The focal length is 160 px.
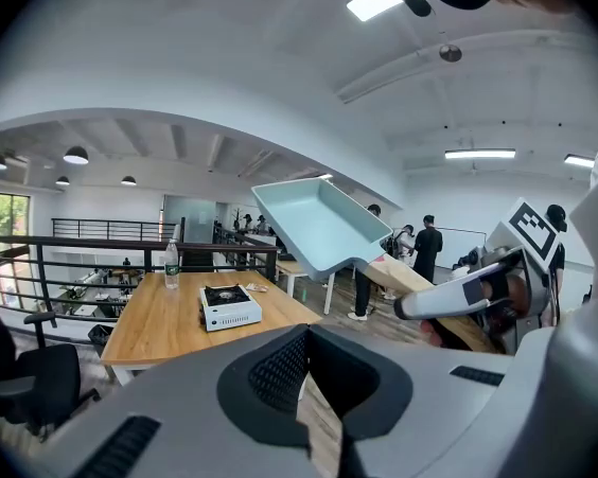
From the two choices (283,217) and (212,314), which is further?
(212,314)

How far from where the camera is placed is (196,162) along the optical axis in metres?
5.149

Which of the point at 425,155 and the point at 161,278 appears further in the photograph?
the point at 425,155

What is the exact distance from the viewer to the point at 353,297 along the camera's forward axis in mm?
2965

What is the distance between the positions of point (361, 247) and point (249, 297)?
74.2 cm

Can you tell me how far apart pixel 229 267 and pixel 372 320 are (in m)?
2.125

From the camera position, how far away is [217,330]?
59.9cm

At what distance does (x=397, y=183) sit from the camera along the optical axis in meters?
3.328

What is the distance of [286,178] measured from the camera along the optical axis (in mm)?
5920

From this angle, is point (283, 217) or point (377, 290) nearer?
point (283, 217)

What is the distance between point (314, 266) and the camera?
0.583 feet

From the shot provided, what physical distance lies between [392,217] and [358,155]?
2.292 metres

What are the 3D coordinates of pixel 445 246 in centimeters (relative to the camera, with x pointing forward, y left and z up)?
(272.5, -318.4, -12.6)

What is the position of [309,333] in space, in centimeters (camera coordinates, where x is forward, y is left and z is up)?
(9.4, -0.6, -6.2)

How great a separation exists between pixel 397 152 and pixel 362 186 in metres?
1.731

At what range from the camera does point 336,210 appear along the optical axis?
1.035ft

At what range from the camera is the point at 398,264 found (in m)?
0.169

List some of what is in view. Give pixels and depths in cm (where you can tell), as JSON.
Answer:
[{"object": "stove", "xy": [228, 305], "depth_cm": 68.7}, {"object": "table", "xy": [160, 326]}, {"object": "raised pan", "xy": [319, 227], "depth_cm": 28.2}, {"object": "bottle", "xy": [172, 262], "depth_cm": 87.4}]
